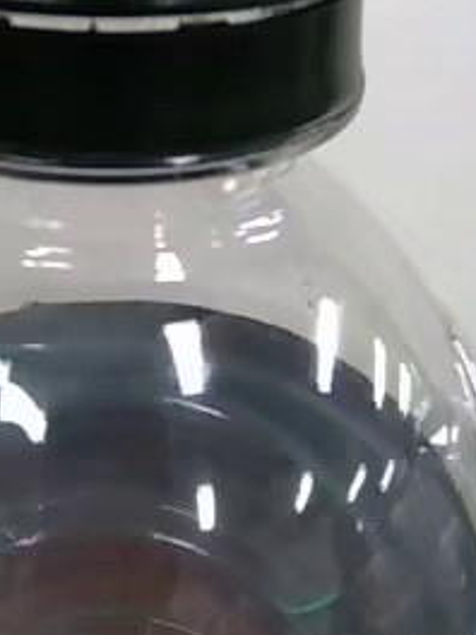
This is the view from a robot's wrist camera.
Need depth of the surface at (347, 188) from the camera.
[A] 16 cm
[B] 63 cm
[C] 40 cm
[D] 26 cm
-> D
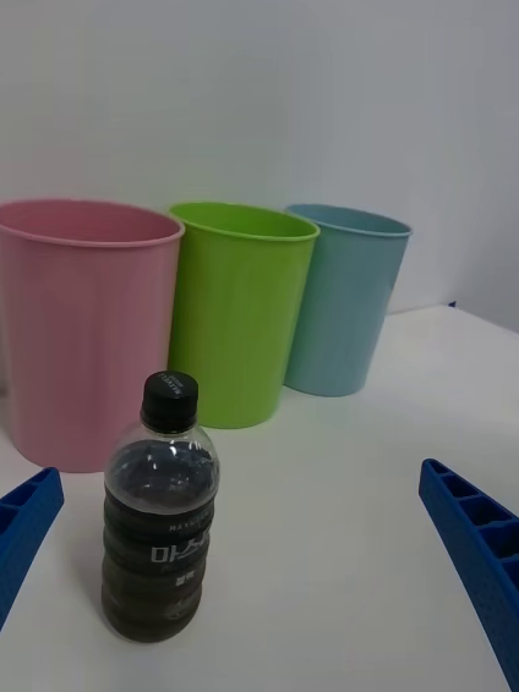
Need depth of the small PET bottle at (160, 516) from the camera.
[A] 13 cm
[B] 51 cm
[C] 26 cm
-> C
